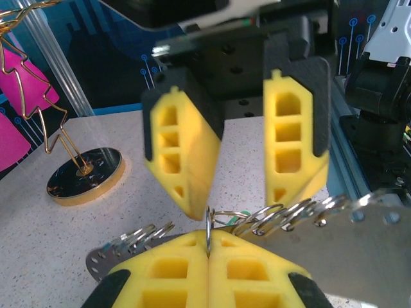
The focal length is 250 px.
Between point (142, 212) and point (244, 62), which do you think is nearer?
point (244, 62)

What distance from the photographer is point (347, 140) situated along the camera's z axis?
1.422ft

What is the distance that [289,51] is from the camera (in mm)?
104

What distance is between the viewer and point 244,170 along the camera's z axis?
0.437 m

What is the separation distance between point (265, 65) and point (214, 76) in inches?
1.57

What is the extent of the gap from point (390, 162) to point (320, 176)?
0.349m

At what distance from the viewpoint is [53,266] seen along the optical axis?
360 millimetres

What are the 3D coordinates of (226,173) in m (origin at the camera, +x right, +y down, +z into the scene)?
(0.037, 0.034, 0.444)

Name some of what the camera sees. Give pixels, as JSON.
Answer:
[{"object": "split ring", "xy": [208, 232]}]

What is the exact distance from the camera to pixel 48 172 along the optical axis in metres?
0.570

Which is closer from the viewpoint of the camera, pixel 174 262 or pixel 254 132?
pixel 174 262

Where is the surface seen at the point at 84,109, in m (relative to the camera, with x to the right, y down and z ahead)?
(-0.404, -0.148, 0.829)

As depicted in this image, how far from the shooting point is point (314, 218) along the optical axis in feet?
0.281

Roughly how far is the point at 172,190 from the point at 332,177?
1.115 ft

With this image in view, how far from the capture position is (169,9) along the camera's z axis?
10.3cm

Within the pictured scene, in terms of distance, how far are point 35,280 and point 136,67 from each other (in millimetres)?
586

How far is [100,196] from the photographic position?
46.4 cm

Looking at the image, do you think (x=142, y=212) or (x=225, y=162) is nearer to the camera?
(x=142, y=212)
